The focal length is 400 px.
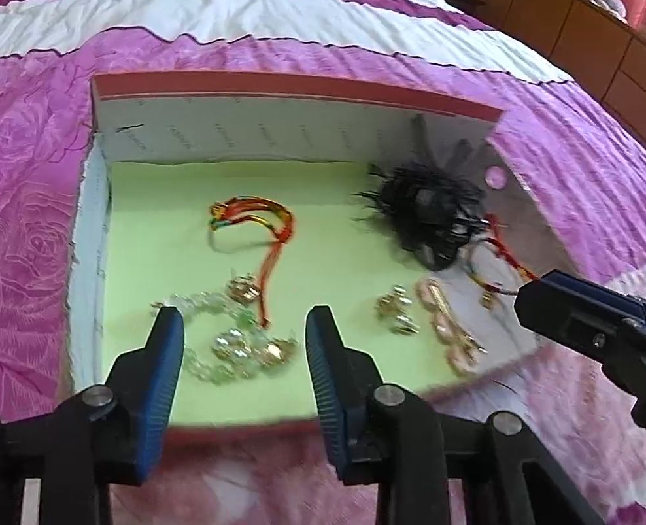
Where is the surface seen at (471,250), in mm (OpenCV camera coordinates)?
(108, -7, 277)

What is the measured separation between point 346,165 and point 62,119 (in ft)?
0.70

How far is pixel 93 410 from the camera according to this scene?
0.222 ft

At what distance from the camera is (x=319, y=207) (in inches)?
10.21

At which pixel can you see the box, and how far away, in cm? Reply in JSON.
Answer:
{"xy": [287, 88], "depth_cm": 20.3}

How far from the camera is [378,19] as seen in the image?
25.43 inches

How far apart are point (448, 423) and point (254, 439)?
106 millimetres

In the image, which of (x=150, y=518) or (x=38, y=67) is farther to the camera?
(x=38, y=67)

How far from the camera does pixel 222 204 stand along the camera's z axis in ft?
0.78

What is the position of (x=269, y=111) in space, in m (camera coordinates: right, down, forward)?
(-0.028, -0.085, 0.214)

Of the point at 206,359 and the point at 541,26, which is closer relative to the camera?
the point at 206,359

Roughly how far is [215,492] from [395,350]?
0.12 meters

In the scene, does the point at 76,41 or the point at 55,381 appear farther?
the point at 76,41

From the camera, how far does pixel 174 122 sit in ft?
0.66

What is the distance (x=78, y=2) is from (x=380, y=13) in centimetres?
56.0

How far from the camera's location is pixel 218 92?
19.2 cm

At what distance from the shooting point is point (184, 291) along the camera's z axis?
0.644 ft

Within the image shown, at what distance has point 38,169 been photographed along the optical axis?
0.21 metres
